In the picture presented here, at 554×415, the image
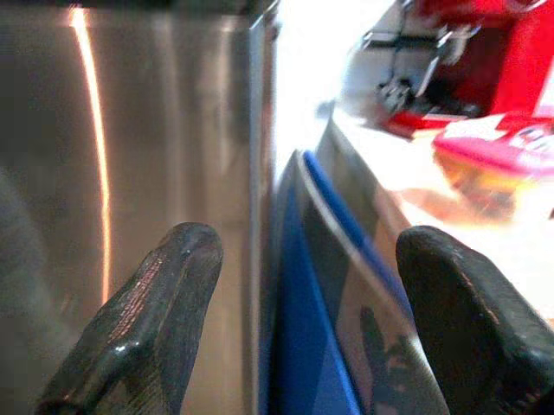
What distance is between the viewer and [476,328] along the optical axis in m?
0.06

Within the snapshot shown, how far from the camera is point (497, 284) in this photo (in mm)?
66

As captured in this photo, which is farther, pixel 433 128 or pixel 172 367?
pixel 433 128

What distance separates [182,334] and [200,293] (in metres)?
0.01

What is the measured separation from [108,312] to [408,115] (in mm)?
592

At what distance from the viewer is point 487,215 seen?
0.914ft

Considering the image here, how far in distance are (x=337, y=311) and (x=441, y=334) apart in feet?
1.16

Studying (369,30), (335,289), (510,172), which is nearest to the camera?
(510,172)

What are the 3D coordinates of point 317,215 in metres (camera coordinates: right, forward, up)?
(0.052, 0.518, -0.012)

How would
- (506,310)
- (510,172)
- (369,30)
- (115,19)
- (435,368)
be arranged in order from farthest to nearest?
(369,30) > (510,172) > (115,19) > (435,368) > (506,310)

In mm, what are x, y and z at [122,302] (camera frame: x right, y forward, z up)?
(-29, 64, -17)

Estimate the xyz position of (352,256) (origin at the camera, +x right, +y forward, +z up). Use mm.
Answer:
(81, 404, -56)

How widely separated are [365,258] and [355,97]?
47.2cm

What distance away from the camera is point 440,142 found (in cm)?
29.6

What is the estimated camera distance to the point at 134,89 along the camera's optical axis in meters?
0.15

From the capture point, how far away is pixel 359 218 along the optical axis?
0.48 m

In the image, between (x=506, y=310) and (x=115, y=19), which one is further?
(x=115, y=19)

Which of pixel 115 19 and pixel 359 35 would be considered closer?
pixel 115 19

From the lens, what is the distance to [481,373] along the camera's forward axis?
0.06 metres

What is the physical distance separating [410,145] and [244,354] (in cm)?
43.1

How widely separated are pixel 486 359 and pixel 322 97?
73.9cm

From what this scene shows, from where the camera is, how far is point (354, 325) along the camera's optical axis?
14.78 inches

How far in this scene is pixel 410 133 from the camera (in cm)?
55.9
